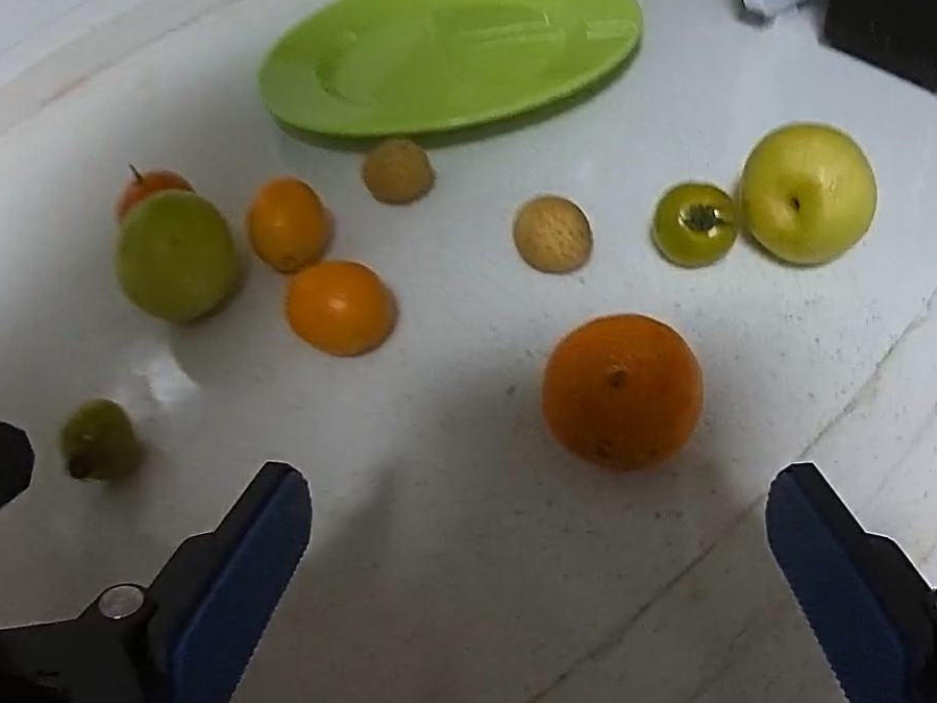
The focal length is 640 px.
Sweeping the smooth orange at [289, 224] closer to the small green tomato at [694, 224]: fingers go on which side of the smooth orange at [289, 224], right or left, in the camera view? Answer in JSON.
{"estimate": "left"}
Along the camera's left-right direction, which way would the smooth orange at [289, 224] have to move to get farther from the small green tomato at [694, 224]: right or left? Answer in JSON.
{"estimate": "left"}
